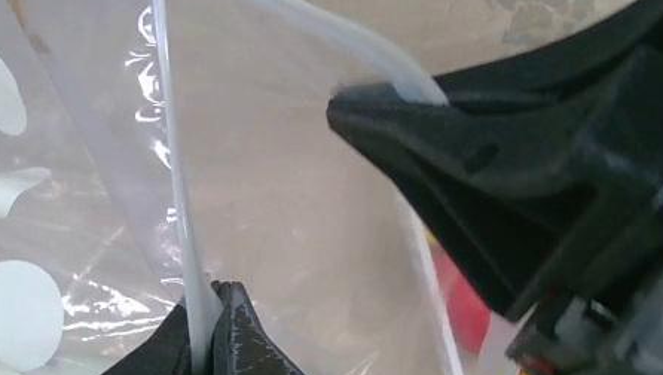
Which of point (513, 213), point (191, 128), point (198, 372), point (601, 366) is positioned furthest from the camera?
point (191, 128)

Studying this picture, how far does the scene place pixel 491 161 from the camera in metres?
0.129

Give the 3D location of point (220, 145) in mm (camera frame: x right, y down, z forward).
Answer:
(-79, -30, 443)

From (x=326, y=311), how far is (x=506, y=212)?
0.984ft

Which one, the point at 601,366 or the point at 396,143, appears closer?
the point at 601,366

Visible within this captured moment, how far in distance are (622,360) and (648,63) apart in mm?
42

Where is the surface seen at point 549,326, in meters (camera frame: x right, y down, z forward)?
(0.044, 0.028, 0.136)

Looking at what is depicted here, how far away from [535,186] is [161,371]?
6.6cm

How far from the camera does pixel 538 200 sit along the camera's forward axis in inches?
4.88

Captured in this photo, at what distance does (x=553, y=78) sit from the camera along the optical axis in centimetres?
13.4

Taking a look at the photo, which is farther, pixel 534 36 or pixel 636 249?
pixel 534 36

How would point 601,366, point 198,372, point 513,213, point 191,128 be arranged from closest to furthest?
point 198,372 → point 601,366 → point 513,213 → point 191,128

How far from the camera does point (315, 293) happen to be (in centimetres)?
44.7

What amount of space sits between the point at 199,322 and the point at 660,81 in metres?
0.081

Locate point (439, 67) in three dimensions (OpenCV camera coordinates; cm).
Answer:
(7.3, -8.4, 45.8)

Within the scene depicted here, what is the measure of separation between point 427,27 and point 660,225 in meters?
0.382

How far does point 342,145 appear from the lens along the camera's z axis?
44.9cm

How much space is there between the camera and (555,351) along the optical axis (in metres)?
0.140

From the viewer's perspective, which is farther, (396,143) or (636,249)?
(396,143)

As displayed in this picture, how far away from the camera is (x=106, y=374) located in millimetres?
86

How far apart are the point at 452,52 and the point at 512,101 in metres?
0.329

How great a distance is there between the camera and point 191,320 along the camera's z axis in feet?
0.362

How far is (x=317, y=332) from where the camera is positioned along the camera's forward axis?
446mm
